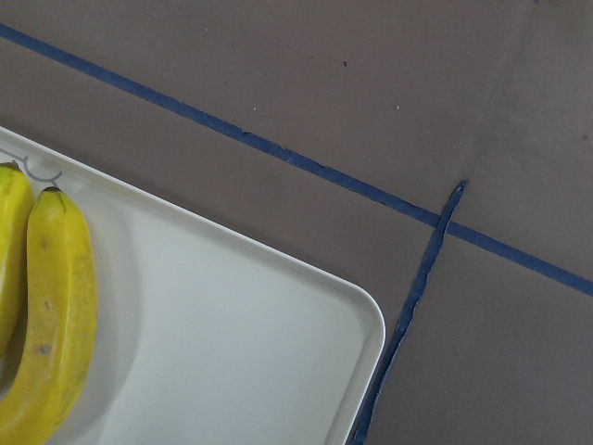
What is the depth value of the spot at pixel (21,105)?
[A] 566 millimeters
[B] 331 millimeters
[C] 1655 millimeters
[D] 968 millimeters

[B] 331 millimeters

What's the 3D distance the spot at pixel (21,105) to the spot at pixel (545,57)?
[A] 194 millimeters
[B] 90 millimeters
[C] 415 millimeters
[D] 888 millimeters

[C] 415 millimeters

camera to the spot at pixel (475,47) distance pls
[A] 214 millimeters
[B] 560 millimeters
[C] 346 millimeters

[C] 346 millimeters

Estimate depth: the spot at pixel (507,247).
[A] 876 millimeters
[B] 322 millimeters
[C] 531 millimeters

[B] 322 millimeters

